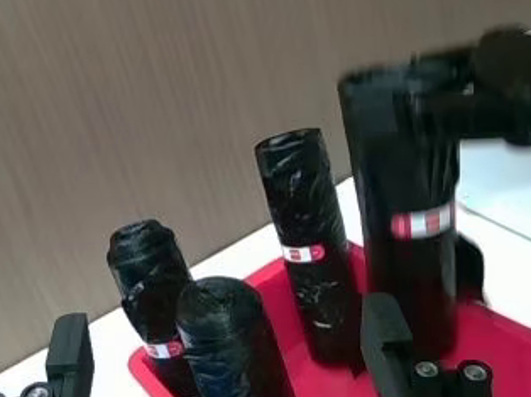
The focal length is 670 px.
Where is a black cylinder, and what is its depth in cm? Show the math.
Position in the image: (232, 352)
Endpoints: (199, 391), (282, 362)
Apparent span = √((282 - 199)² + (391 - 362)²) = 88 px
Real span ≈ 4.1 cm
Distance from the camera = focal length · real span / apparent span = 670 · 4.1 / 88 = 31.2 cm
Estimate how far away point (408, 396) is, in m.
0.154
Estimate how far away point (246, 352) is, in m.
0.293
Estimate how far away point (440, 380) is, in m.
0.156
